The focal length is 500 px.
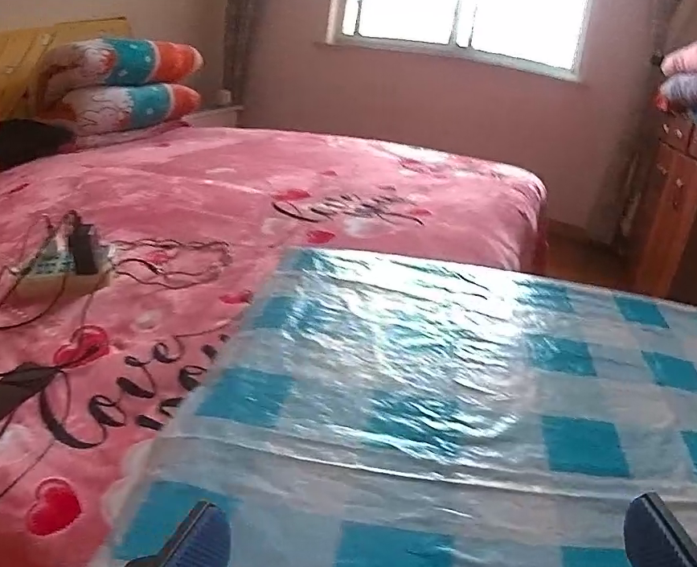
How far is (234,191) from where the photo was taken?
106.5 cm

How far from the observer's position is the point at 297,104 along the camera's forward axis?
2.855 metres

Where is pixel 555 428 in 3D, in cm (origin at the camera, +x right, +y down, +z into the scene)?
(13.6, 9.4, 29.6)

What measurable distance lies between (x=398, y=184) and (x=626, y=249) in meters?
1.536

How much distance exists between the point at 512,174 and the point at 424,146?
4.115ft

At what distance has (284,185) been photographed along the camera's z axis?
1.126m

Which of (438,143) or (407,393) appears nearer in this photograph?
(407,393)

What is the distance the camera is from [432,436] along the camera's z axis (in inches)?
11.34

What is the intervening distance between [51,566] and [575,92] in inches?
106.79

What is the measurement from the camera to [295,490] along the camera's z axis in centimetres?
24.5

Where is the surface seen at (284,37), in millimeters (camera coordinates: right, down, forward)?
(-435, -1508, 2741)

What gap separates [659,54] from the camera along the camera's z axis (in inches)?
74.69

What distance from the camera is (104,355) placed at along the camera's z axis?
0.522 m

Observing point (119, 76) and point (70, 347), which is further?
point (119, 76)

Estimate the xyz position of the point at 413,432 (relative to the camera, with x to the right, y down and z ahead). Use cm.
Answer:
(3.9, 9.0, 29.0)

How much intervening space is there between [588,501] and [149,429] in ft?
1.206

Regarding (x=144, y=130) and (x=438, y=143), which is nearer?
(x=144, y=130)

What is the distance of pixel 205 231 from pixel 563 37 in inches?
90.60

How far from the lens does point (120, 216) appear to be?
946mm

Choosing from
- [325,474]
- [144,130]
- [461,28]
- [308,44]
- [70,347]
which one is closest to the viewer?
[325,474]

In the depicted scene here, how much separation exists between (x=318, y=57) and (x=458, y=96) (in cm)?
85.6

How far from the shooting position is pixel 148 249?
0.792m

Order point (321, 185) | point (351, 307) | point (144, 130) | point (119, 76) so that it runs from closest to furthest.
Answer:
point (351, 307) < point (321, 185) < point (119, 76) < point (144, 130)
